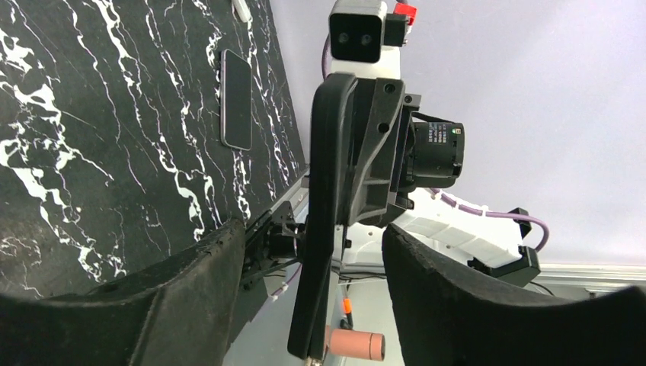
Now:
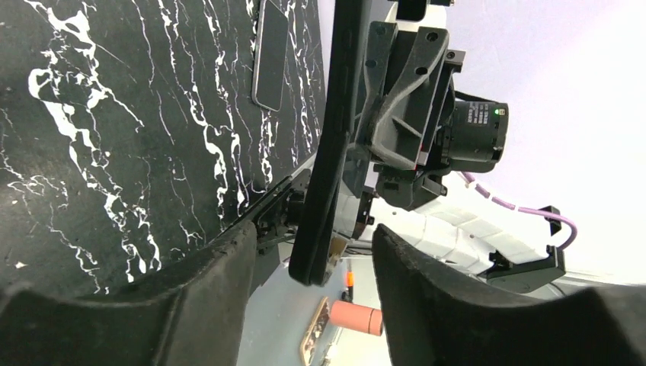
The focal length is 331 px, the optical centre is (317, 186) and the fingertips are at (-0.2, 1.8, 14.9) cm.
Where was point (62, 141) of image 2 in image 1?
[32, 202]
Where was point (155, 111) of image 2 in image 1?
[124, 164]
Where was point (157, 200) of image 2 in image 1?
[132, 248]
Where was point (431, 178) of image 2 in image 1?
[398, 195]
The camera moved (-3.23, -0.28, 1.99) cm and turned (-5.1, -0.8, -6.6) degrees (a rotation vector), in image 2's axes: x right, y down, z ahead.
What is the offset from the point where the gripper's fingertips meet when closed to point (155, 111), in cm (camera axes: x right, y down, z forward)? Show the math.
Match in image 1: (124, 164)
Lens distortion: small
Without the rotation = (124, 164) rotated by (5.1, 0.8, 6.6) degrees = (133, 113)
Disparity in x = 133 − 155 = -22 px
Pixels from centre = 133 − 317 = -184 px
Depth = (focal length × move right − pixels from centre × move ahead) ÷ disparity = (331 × (-3.23) − (-184) × 1.99) ÷ (-22) = (-1069.13 − (-366.16)) ÷ (-22) = -702.97 ÷ (-22) = 32.0 cm
Right of the camera = (x − centre x) × depth ÷ focal length = (155 − 317) × 32.0 ÷ 331 = -15.7 cm
Down from the camera = (y − centre y) × depth ÷ focal length = (111 − 186) × 32.0 ÷ 331 = -7.3 cm
From the fingertips = (right, down, depth) − fingertips = (-15.7, -7.3, 32.0) − (-0.2, 1.8, 14.9) = (-15.5, -9.1, 17.1) cm
Between the fingers? no
